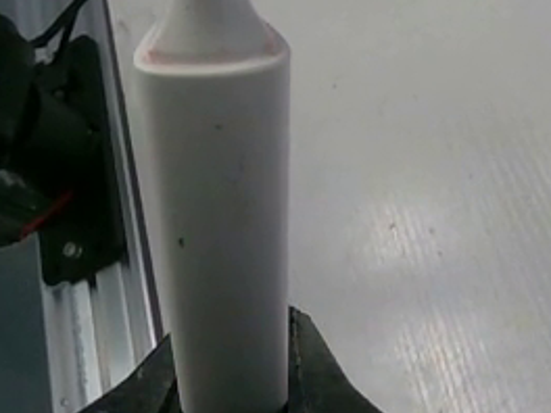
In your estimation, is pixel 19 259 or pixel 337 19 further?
pixel 19 259

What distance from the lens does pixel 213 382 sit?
0.101 meters

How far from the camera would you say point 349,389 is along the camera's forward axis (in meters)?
0.103

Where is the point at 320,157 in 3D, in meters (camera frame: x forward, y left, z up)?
(0.509, -0.028, 0.030)

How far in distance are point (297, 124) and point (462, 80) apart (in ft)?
0.357

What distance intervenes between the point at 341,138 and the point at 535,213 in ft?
0.432

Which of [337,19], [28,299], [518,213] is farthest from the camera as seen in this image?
[28,299]

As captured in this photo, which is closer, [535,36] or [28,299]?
[535,36]

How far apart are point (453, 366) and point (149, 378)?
13.28 inches

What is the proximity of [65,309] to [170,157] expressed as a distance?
0.513 metres

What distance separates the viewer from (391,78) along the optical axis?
1.645 ft

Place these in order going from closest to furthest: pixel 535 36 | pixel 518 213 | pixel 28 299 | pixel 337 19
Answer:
pixel 518 213, pixel 535 36, pixel 337 19, pixel 28 299

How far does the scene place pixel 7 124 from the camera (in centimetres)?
51.2

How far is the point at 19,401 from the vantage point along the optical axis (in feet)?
1.856

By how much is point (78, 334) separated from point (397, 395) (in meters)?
0.236

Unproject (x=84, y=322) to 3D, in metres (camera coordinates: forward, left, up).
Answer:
(0.558, 0.130, -0.079)

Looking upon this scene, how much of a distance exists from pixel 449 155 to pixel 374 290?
0.087 m

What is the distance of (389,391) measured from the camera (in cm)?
43.4

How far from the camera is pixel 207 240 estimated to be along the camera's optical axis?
0.291 feet

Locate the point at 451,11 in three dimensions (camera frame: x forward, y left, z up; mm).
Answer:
(496, -106, 117)

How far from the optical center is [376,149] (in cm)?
48.9

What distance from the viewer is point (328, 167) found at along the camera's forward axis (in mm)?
503
